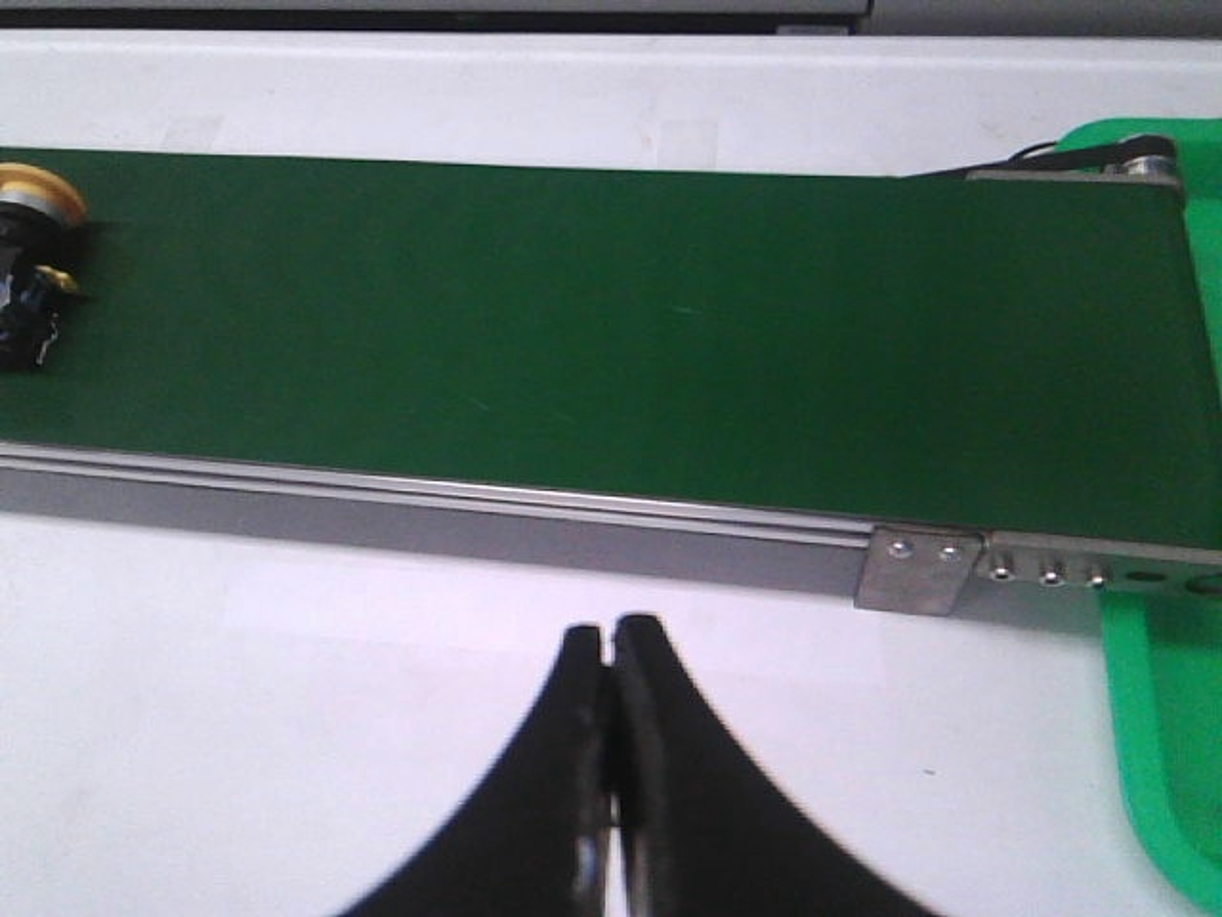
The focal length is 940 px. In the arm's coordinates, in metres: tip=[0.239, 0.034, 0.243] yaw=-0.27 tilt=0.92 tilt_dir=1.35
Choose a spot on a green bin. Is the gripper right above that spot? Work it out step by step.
Green bin: at (1165, 726)
Where the gripper would land: (677, 905)
Error right in the picture: about 0.170 m
Error up in the picture: about 0.051 m
Picture right, in the arm's axes = (cos(yaw), sin(yaw)) = (cos(-0.27), sin(-0.27)) = (0.964, -0.267)
Picture up, in the arm's axes = (-sin(yaw), cos(yaw)) = (0.267, 0.964)
Move = error right * picture right + error up * picture up = 0.170 * (0.964, -0.267) + 0.051 * (0.267, 0.964) = (0.177, 0.004) m
Goal = tip + move = (0.239, 0.034) + (0.177, 0.004) = (0.416, 0.038) m
Distance to move = sqrt(0.177^2 + 0.004^2) = 0.177 m
Lined up (within 0.02 m)? 0.177 >= 0.02, so no
